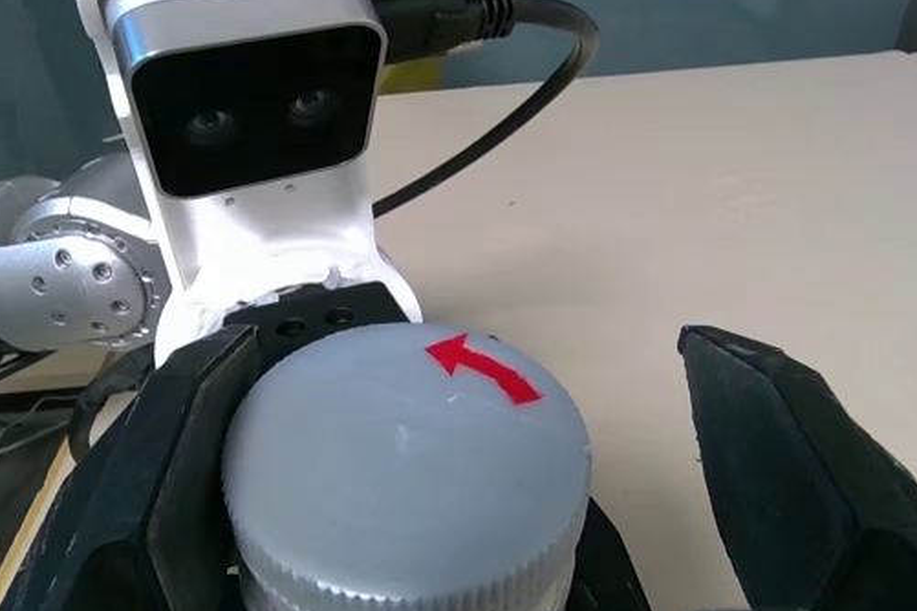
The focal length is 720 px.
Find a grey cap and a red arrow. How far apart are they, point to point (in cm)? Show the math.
Grey cap: at (410, 458), depth ≈ 10.0 cm
Red arrow: at (451, 352), depth ≈ 11.8 cm
Offset across the image ≈ 1.5 cm
Depth offset = 11.8 − 10.0 = 1.8 cm
Straight-line distance = √(offset across the image² + depth offset²) = √(1.5² + 1.8²) = 2.3 cm
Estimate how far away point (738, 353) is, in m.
0.11
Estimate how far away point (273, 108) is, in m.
0.13
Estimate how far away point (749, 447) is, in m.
0.10
